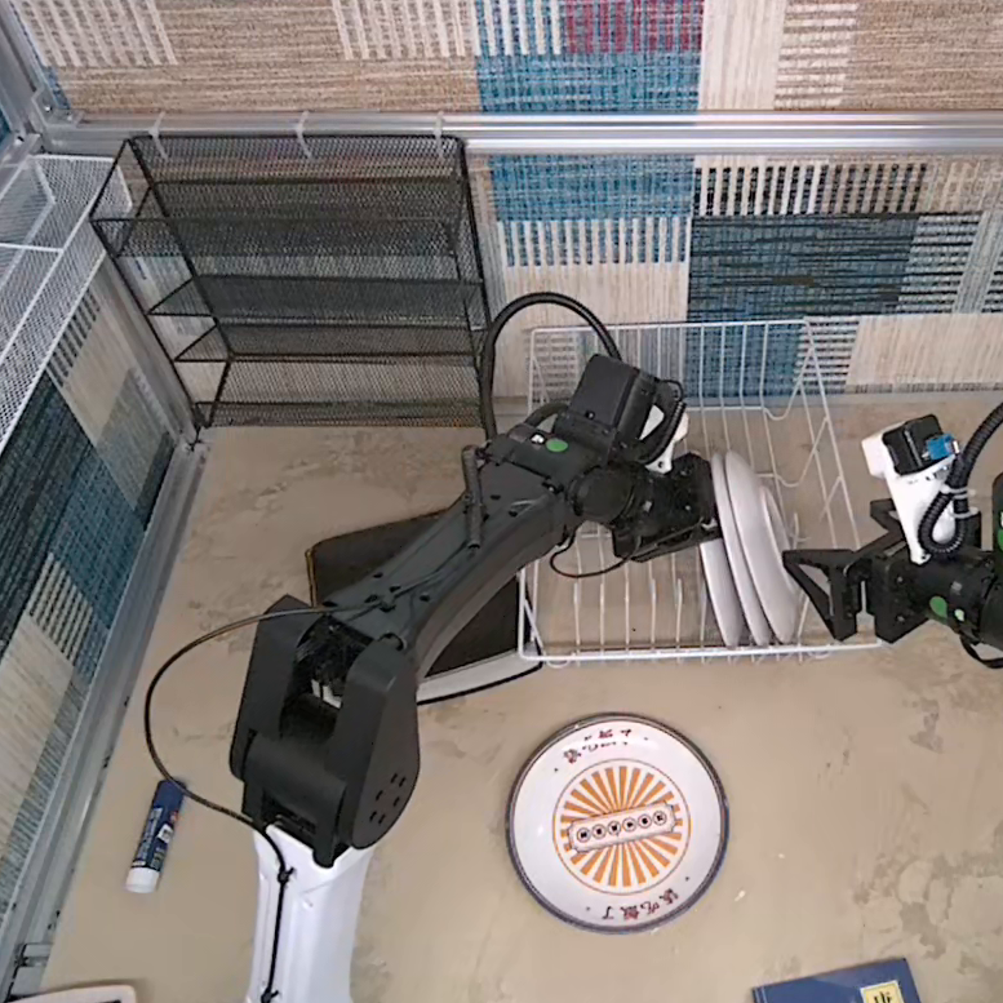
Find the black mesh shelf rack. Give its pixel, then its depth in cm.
(256, 262), 109.7 cm
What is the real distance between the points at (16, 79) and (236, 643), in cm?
57.1
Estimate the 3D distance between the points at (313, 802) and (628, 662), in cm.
47.0
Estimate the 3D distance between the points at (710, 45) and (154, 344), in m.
0.719
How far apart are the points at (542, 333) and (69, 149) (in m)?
0.517
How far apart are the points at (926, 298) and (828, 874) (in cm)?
66.5
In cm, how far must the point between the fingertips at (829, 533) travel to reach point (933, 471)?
13.5
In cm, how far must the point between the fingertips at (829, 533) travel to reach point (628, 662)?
29.8
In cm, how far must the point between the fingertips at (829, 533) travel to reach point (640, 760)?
30.4
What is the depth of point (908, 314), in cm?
118.1
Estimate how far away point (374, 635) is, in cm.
54.3
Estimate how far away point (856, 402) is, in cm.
125.1
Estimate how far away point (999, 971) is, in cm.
81.5
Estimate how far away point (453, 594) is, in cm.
59.2
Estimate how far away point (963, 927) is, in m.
0.840
